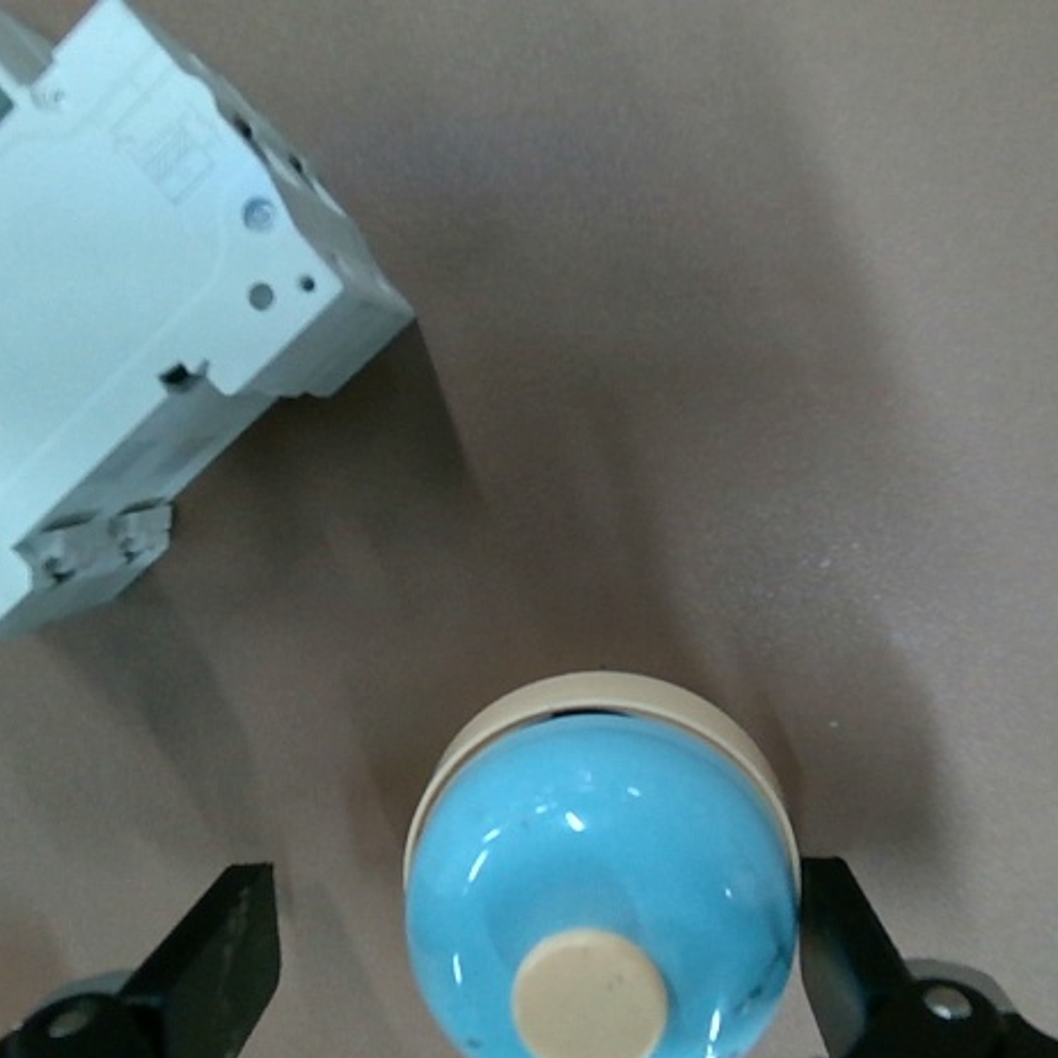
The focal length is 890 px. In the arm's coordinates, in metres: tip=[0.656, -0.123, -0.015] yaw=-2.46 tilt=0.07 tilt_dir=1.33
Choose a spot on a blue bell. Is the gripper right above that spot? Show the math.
Blue bell: at (603, 905)
Going straight down, the gripper lands at: (537, 875)
Gap right in the image ~ 0.014 m
Gap up in the image ~ 0.022 m (measured in the arm's xy plane; from this camera angle, the point appears below the landing spot)
Image right, in the arm's axes = (cos(yaw), sin(yaw)) = (cos(-2.46), sin(-2.46)) = (-0.777, -0.630)
Image up, in the arm's axes = (-sin(yaw), cos(yaw)) = (0.630, -0.777)
Move = gap right * image right + gap up * image up = 0.014 * (-0.777, -0.630) + 0.022 * (0.630, -0.777) = (0.003, -0.026) m
Target = tip + move = (0.656, -0.123) + (0.003, -0.026) = (0.659, -0.149) m
Length of the move = sqrt(0.003**2 + (-0.026)**2) = 0.026 m
Lined up (within 0.02 m)? 0.026 >= 0.02, so no
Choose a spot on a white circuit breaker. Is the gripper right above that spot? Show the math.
White circuit breaker: at (90, 298)
Going straight down, the gripper lands at: (537, 875)
Gap right in the image ~ -0.047 m
Gap up in the image ~ 0.099 m
Image right, in the arm's axes = (cos(yaw), sin(yaw)) = (cos(-2.46), sin(-2.46)) = (-0.777, -0.630)
Image up, in the arm's axes = (-sin(yaw), cos(yaw)) = (0.630, -0.777)
Move = gap right * image right + gap up * image up = -0.047 * (-0.777, -0.630) + 0.099 * (0.630, -0.777) = (0.099, -0.047) m
Target = tip + move = (0.656, -0.123) + (0.099, -0.047) = (0.755, -0.170) m
Length of the move = sqrt(0.099**2 + (-0.047)**2) = 0.110 m
Lined up (within 0.02 m)? 0.110 >= 0.02, so no
